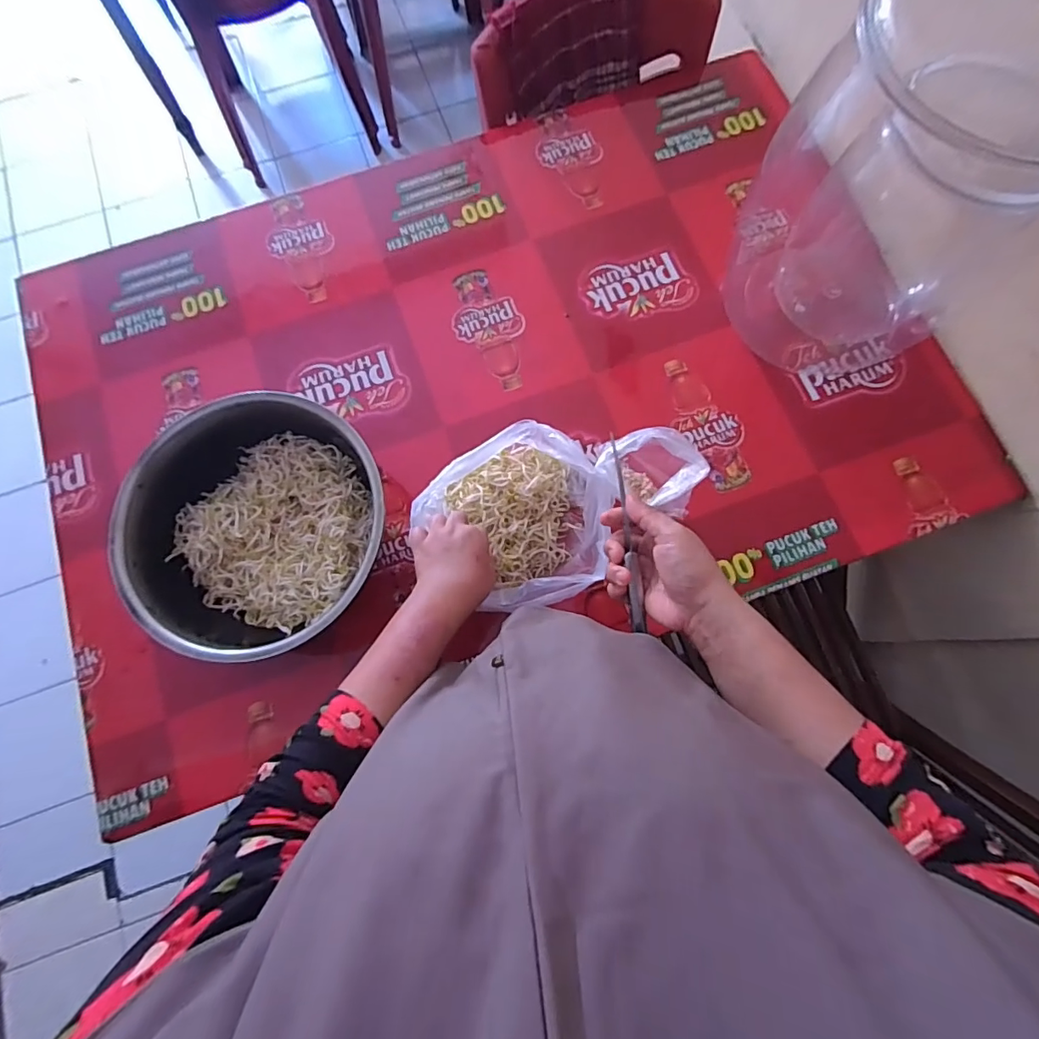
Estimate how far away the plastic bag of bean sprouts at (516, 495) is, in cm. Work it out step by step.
Edges: (411, 531), (567, 436)
Physical span ≈ 21.4 cm
Span in pixels = √((567 − 411)² + (531 − 436)²) = 183 px
Focal length ≈ 500 px
Distance = focal length × physical span ÷ span in pixels = 500 × 21.4 ÷ 183 = 58.5 cm
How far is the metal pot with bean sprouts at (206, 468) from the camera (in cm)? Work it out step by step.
Edges: (109, 523), (385, 523)
Physical span ≈ 33.1 cm
Span in pixels = 385 − 109 = 276 px
Distance = focal length × physical span ÷ span in pixels = 500 × 33.1 ÷ 276 = 60.0 cm
